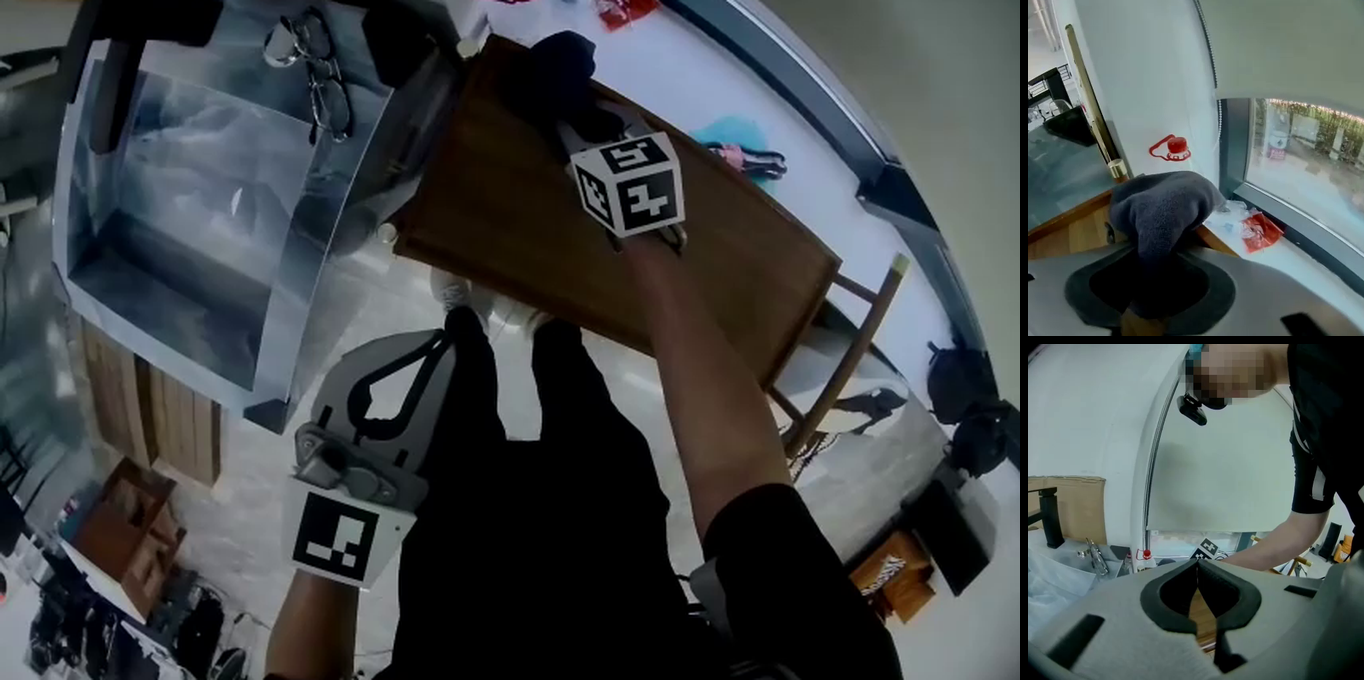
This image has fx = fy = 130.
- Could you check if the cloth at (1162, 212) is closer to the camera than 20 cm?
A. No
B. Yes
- B
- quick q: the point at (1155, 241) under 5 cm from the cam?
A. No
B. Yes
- A
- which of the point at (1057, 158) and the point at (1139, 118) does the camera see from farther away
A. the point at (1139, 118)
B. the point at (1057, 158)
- A
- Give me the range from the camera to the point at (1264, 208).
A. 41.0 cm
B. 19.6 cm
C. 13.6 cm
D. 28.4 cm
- A
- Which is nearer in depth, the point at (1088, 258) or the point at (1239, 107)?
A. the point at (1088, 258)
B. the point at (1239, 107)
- A
